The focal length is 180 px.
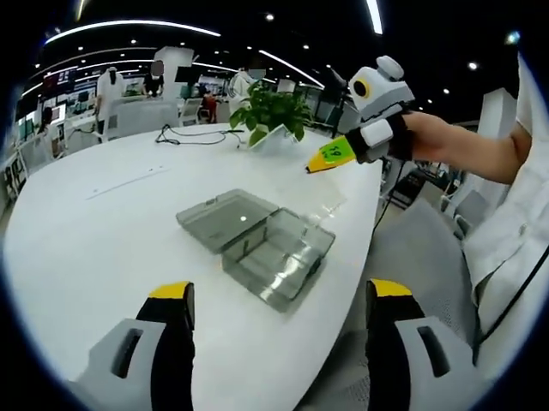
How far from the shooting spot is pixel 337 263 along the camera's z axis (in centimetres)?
30.9

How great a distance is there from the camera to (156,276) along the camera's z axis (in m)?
0.201

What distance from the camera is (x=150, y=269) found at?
206mm

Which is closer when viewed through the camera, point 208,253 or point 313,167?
point 313,167

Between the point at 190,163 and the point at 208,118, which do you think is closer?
the point at 190,163

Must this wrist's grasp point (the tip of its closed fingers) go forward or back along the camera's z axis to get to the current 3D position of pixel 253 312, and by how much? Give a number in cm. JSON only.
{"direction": "forward", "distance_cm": 8.5}

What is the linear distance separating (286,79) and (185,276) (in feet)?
18.767

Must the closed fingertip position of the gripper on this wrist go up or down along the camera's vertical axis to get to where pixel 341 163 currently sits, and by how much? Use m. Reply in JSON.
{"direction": "up", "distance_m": 0.099}

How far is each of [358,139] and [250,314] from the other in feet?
0.779

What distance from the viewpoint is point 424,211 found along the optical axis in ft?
0.917

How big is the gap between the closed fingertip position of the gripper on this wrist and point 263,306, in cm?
12.6

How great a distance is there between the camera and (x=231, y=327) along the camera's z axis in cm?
17.6

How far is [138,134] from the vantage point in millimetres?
759

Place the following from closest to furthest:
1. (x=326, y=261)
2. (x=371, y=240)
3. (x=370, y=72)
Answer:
(x=370, y=72), (x=326, y=261), (x=371, y=240)

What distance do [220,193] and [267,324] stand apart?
0.316m

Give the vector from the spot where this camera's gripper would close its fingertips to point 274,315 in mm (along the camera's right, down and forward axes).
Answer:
(-9, 86, 88)

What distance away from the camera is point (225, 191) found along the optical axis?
43.4 centimetres

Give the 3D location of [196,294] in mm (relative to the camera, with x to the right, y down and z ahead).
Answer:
(-109, 119, 201)

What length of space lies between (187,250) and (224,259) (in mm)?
82

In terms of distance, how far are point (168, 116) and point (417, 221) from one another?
133.3 cm

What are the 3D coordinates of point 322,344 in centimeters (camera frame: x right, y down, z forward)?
(5.7, 17.9, 17.4)

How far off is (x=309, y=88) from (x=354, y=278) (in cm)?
554.4

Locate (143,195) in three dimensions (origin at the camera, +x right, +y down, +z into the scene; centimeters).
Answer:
(-31.5, -2.1, 33.9)

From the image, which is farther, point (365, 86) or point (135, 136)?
point (135, 136)

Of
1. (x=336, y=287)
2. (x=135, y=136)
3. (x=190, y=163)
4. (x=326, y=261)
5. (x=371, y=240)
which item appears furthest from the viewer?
(x=135, y=136)

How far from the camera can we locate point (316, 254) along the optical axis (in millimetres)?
314

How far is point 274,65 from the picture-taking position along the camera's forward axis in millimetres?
4112
